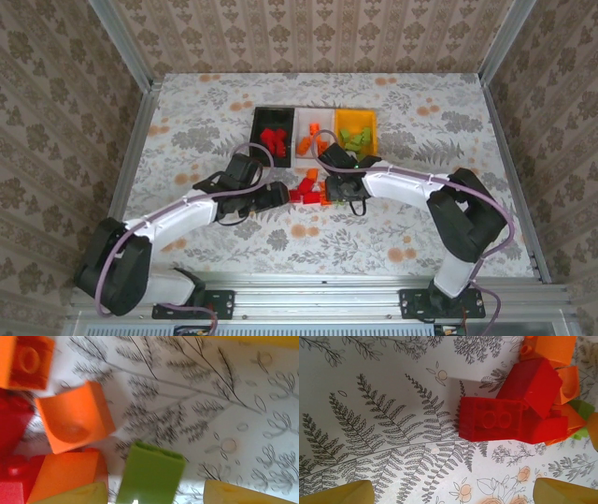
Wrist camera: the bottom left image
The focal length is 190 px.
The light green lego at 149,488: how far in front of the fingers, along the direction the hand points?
0.009 m
